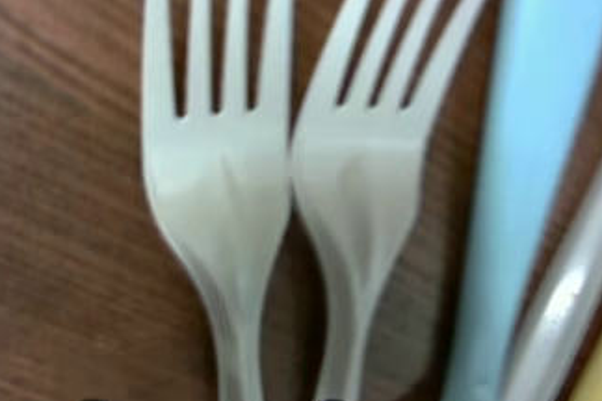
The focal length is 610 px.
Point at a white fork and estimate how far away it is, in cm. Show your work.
Position in the image: (359, 142)
Opposite edges: (296, 128), (421, 170)
Span in pixels = √((421 − 296)² + (170 − 128)²) = 132 px
Physical span ≈ 2.6 cm
Depth = focal length × physical span / span in pixels = 610 × 2.6 / 132 = 12.0 cm
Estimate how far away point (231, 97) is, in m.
0.11
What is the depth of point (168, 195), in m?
0.11
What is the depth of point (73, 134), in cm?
10.8
